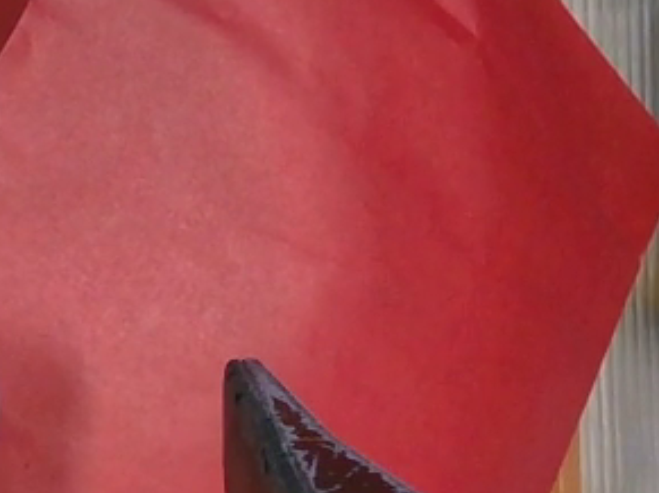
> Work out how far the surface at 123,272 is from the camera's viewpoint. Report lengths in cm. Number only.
21.6
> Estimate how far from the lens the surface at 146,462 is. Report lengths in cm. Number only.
22.4
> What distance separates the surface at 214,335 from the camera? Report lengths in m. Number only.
0.232
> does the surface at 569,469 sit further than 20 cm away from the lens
yes
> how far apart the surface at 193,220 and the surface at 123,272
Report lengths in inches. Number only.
0.8
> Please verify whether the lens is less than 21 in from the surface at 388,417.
yes
